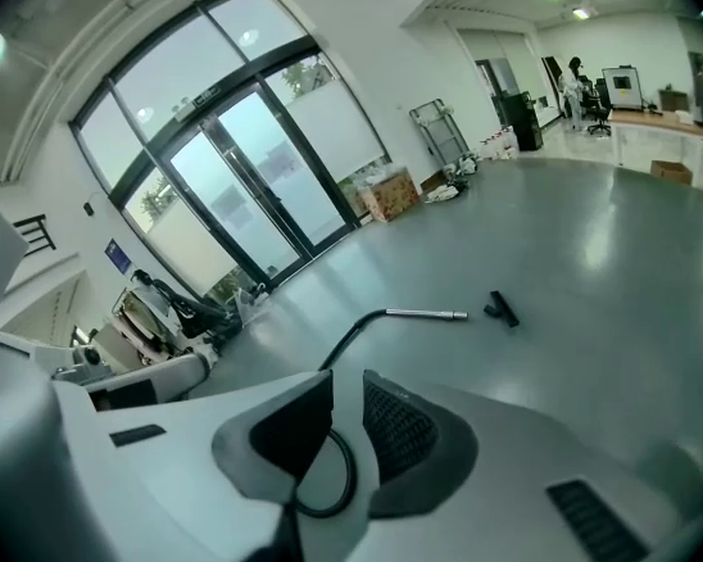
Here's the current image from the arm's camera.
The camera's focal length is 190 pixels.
<question>Is pixel (x=450, y=376) more remote from the camera than pixel (x=266, y=212)?</question>
<answer>no</answer>
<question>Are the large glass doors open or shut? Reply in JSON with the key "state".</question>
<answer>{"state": "shut"}</answer>
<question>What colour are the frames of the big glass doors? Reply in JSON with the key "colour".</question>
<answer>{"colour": "black"}</answer>
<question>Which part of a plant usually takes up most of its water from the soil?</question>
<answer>The roots</answer>
<question>Can you estimate how far the spot seen at (x=502, y=307) is from the wand seen at (x=434, y=315)? Tell me briefly.</question>
<answer>They're about 0.35 m apart.</answer>
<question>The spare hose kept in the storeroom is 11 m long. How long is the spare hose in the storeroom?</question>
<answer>The spare hose in the storeroom is 11 m long.</answer>
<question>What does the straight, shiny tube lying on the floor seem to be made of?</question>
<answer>Shiny metal</answer>
<question>What depth would a depth sensor at the camera report for the wand seen at (x=434, y=315)? Tell me briefly.</question>
<answer>1.01 m, roughly.</answer>
<question>The spot seen at (x=502, y=307) or pixel (x=411, y=203), which one's closer? Tell me briefly.</question>
<answer>The spot seen at (x=502, y=307), by the look of it.</answer>
